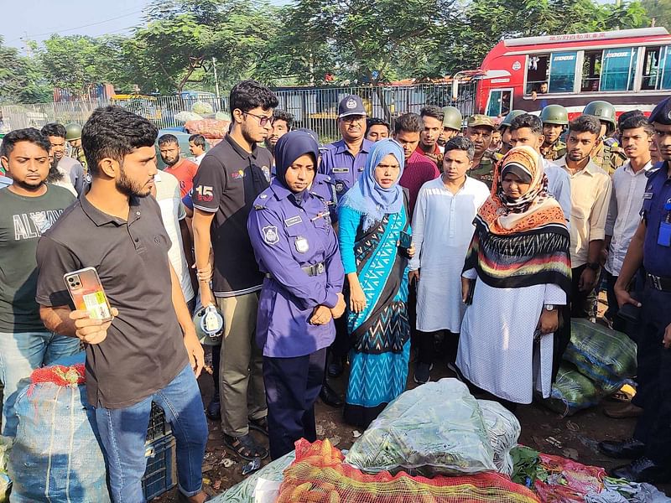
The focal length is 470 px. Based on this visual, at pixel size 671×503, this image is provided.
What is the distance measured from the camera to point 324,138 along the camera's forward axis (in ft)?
48.8

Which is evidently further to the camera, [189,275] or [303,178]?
[189,275]

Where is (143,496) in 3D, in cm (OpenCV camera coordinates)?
(-92, 117, 223)

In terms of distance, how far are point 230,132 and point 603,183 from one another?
2.99 m

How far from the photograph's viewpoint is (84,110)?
1888cm

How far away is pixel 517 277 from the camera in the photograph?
9.82 feet

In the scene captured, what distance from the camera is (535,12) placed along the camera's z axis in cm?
1655

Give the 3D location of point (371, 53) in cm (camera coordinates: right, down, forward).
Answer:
(147, -819, 1934)

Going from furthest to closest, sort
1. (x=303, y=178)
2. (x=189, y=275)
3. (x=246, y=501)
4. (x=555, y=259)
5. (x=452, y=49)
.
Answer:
(x=452, y=49), (x=189, y=275), (x=555, y=259), (x=303, y=178), (x=246, y=501)

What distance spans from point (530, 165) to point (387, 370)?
1.59m

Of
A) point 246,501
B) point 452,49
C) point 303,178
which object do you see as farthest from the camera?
point 452,49

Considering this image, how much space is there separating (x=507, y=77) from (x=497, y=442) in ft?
43.2

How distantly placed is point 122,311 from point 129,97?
760 inches

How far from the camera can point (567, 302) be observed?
301cm

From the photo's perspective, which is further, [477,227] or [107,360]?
[477,227]

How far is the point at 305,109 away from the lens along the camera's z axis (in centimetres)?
1512

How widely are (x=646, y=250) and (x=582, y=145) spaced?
1397 mm

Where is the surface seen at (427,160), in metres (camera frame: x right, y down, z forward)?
(0.80, -0.79, 4.08)

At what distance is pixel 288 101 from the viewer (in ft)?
50.6

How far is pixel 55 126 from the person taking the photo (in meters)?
5.55

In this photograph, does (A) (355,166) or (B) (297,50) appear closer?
(A) (355,166)

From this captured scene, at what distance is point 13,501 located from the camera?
213 cm

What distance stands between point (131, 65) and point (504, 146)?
83.1 ft
